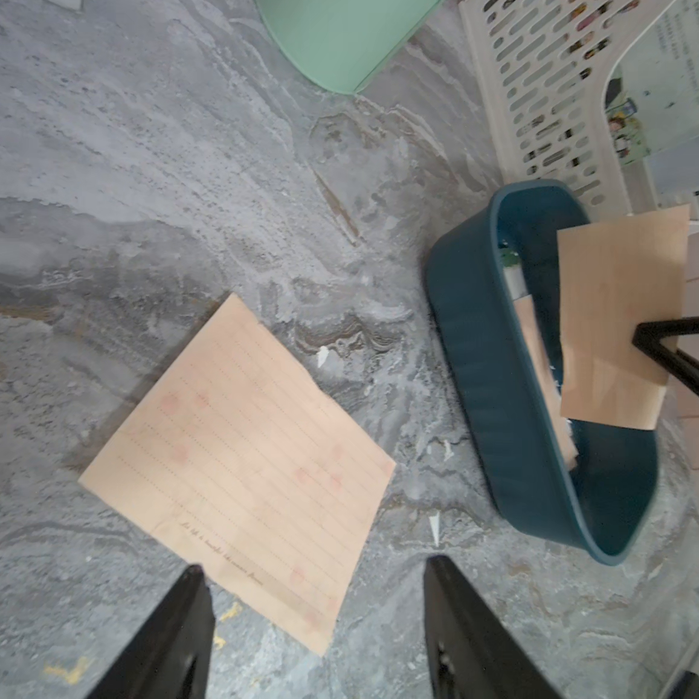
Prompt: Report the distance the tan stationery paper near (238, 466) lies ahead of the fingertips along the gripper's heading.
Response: About 8.7 cm, forward only.

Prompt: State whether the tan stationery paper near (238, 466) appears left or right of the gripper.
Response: I'd say left.

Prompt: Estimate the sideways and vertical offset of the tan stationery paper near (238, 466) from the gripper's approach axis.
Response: Move the gripper 3.8 cm left and 4.8 cm down.

